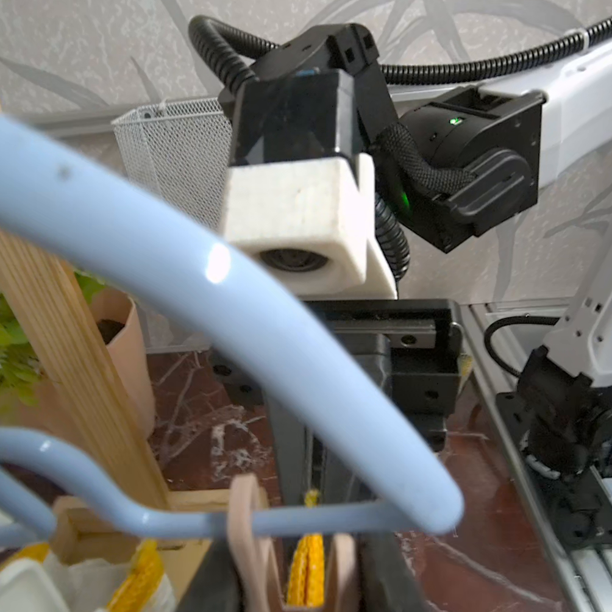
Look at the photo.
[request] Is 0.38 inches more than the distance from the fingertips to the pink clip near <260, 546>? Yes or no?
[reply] No
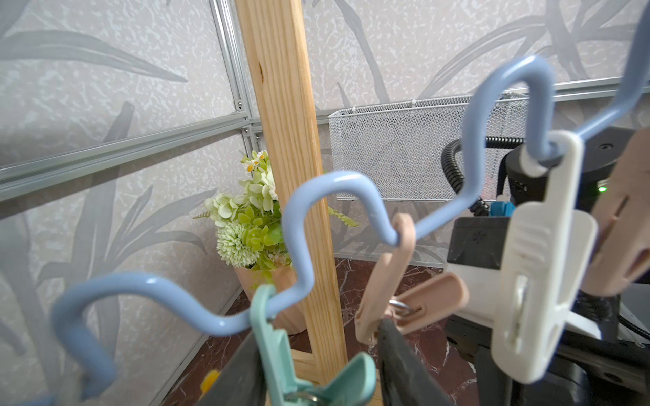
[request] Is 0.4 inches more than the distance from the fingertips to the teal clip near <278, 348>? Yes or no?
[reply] No
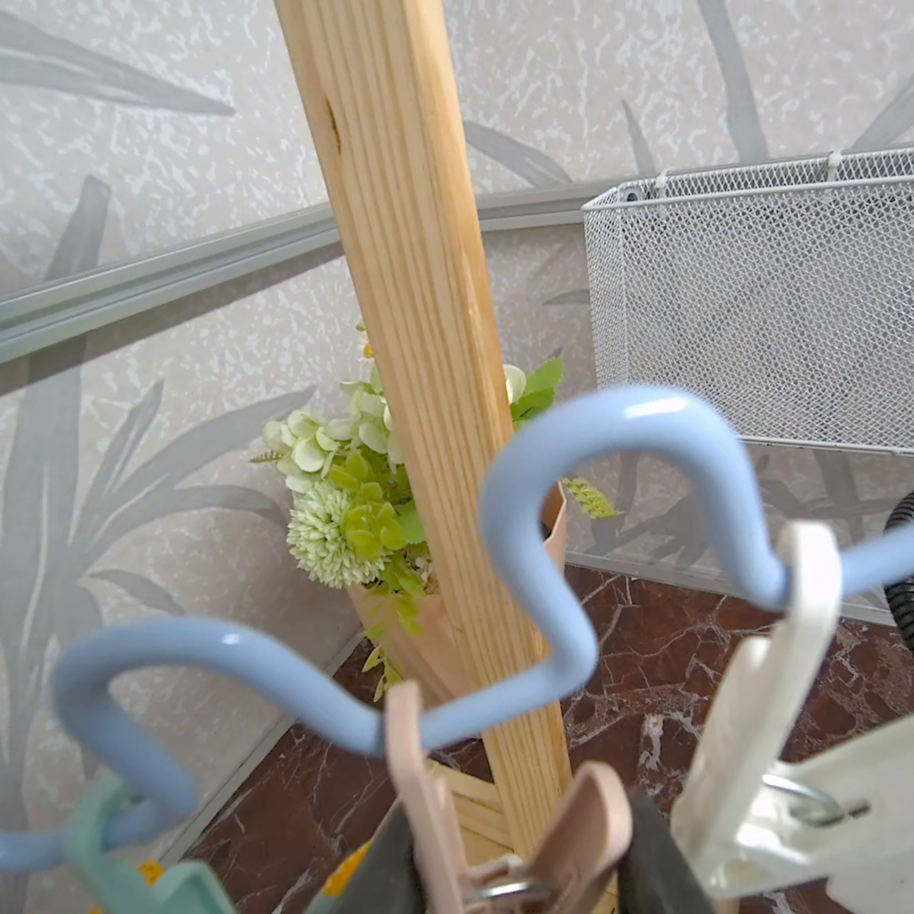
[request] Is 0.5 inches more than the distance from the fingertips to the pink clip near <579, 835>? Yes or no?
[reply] No
